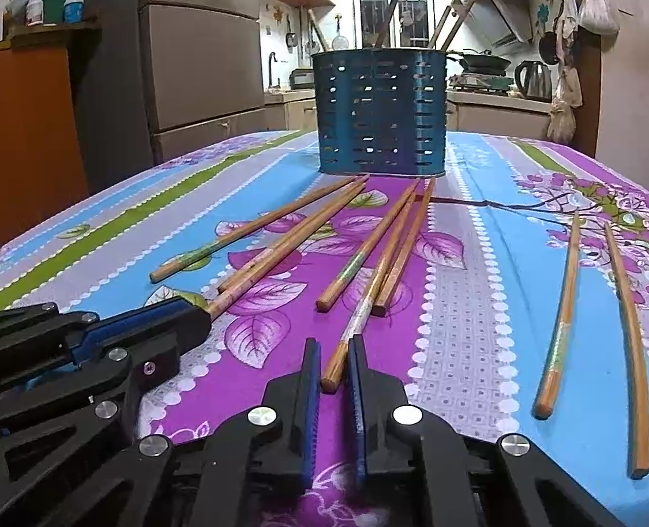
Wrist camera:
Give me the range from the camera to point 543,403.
Looking through the camera, point 543,403 is about 3.9 inches away.
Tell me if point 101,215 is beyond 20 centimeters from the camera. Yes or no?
Yes.
